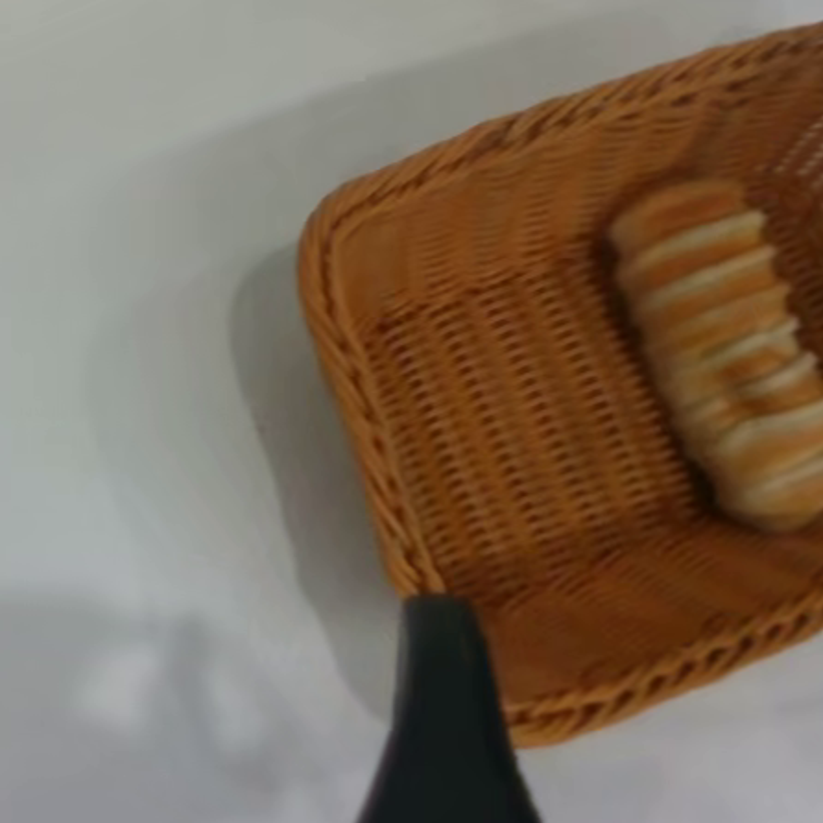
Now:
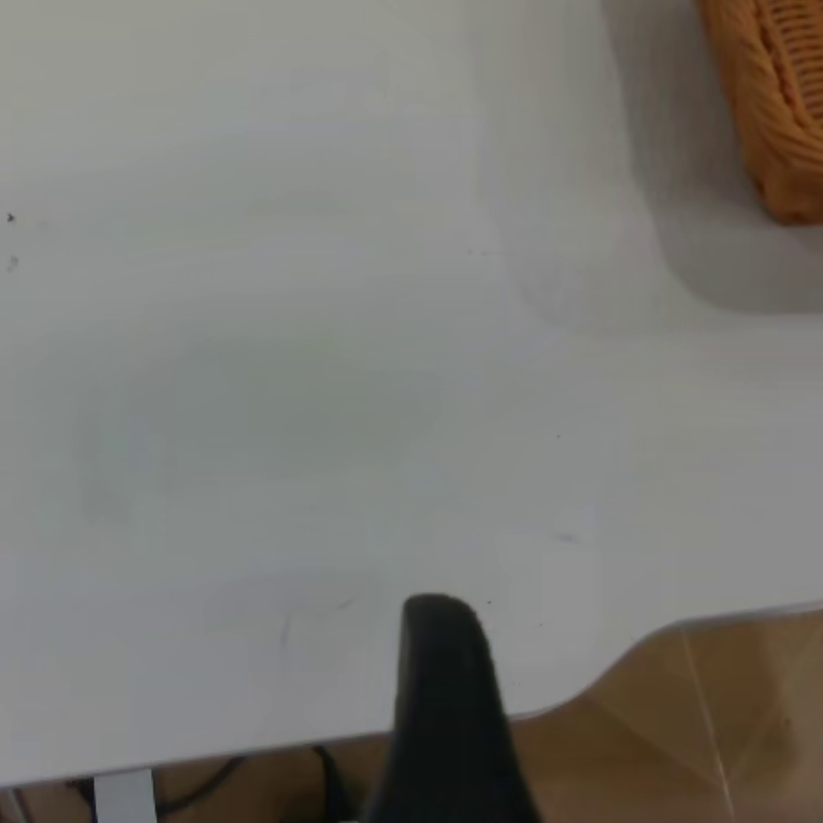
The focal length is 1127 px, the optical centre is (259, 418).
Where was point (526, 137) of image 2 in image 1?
[245, 556]
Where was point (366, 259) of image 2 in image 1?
[81, 762]
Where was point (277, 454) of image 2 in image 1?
out of view
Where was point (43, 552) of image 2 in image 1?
out of view
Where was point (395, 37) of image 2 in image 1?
[77, 432]
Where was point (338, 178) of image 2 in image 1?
[33, 651]
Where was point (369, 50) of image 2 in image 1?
[48, 456]
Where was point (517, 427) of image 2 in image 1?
out of view
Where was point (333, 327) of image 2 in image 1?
out of view
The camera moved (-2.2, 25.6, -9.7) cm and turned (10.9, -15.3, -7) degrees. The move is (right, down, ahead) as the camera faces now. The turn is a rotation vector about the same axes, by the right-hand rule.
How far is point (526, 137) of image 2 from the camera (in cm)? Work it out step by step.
Match in image 1: (245, 556)
Lens distortion: small
With the camera's turn undone = (245, 556) rotated by (-10.9, 15.3, 7) degrees = (526, 807)
Parallax in y = 807 - 137 = 670 px
Pixels from centre = 807 - 418 = 389 px
Depth = (focal length * move down - pixels from centre * move ahead) / parallax = (1127 * 25.6 - 389 * (-9.7)) / 670 = (28851.2 - (-3773.3)) / 670 = 32624.5 / 670 = 48.7 cm
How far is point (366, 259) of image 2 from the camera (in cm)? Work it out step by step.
Match in image 1: (81, 762)
Lens distortion: small
With the camera's turn undone = (81, 762) rotated by (-10.9, 15.3, 7) degrees = (325, 1001)
Parallax in y = 1001 - 259 = 742 px
Pixels from centre = 1001 - 418 = 583 px
Depth = (focal length * move down - pixels from centre * move ahead) / parallax = (1127 * 25.6 - 583 * (-9.7)) / 742 = (28851.2 - (-5655.1)) / 742 = 34506.3 / 742 = 46.5 cm
